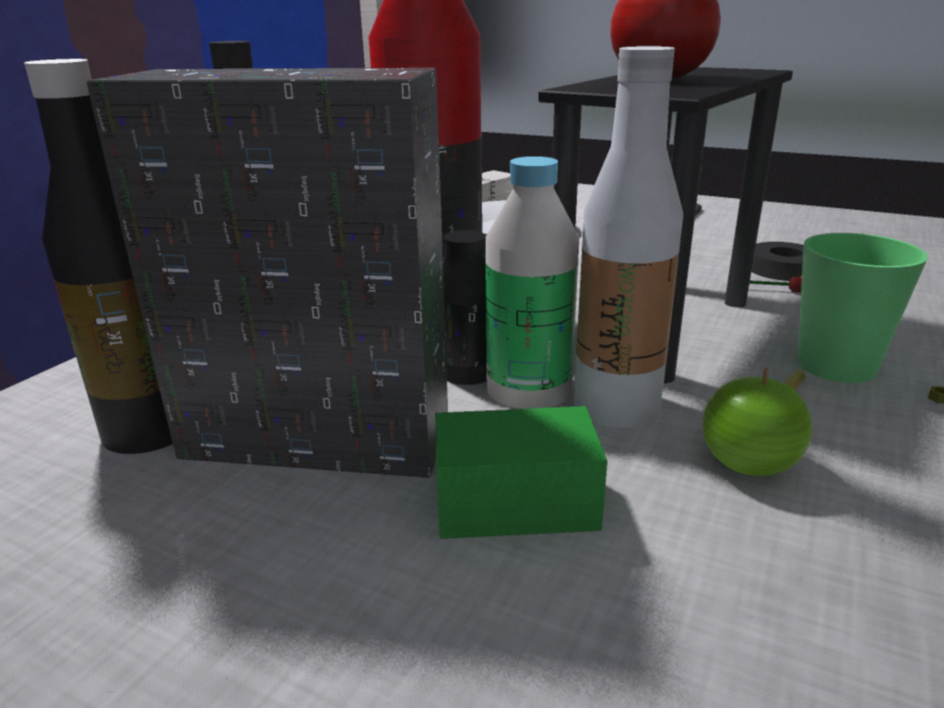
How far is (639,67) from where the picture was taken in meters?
0.393

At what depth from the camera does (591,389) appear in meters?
0.475

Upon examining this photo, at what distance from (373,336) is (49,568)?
7.99 inches

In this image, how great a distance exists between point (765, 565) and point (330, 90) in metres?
0.315

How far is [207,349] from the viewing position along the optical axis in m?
0.412

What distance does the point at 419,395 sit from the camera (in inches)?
15.91

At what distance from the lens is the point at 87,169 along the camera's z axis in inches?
15.54

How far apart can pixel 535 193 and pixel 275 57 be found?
0.729 metres

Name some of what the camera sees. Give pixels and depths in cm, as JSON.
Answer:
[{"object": "bottle", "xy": [531, 291], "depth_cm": 46.1}, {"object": "cup", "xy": [853, 301], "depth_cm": 49.3}]

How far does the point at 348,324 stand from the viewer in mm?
391

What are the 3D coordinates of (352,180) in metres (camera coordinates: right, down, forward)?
(-0.059, -0.086, 0.355)

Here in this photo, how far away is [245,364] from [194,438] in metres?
0.068

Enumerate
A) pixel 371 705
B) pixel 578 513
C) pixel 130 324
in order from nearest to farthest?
pixel 371 705 → pixel 578 513 → pixel 130 324

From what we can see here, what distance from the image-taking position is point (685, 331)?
0.612m

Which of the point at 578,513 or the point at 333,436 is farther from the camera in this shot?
the point at 333,436

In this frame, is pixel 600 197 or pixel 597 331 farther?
pixel 597 331

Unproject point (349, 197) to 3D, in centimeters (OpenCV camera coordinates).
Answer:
(-6.1, -7.8, 35.9)

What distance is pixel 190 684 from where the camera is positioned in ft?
0.991
